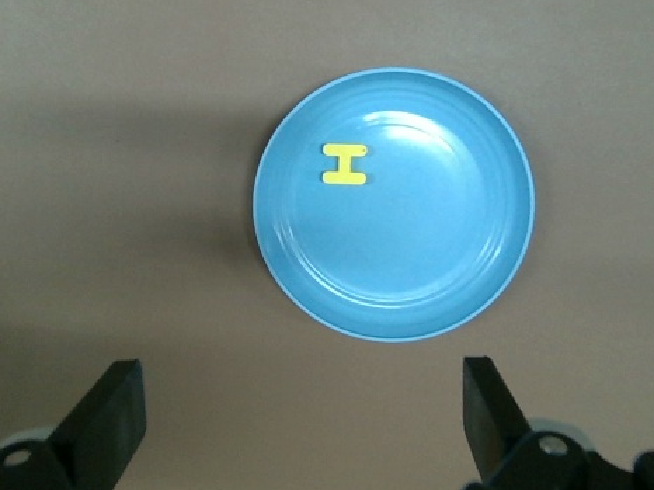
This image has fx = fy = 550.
the blue plate - width ... 19.7 centimetres.
the blue plate depth value ... 40.0 centimetres.
